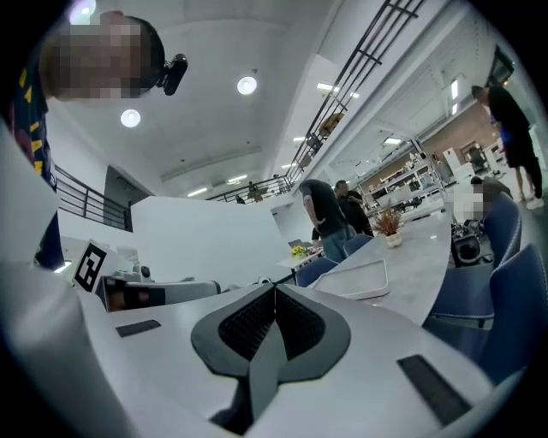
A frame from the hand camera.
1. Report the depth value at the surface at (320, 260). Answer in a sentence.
From the viewpoint of this photo, the surface at (320, 260) is 0.96 metres away.
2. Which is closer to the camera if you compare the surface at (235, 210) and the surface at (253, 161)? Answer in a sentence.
Comparing how far the surface at (235, 210) and the surface at (253, 161) are from the camera, the nearer is the surface at (235, 210).
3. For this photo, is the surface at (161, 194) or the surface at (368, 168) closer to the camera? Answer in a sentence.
Between the surface at (161, 194) and the surface at (368, 168), the lens is nearest to the surface at (368, 168).
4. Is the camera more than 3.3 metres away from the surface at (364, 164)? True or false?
false
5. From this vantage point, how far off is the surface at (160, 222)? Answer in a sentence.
The estimated depth of the surface at (160, 222) from the camera is 2.55 metres.
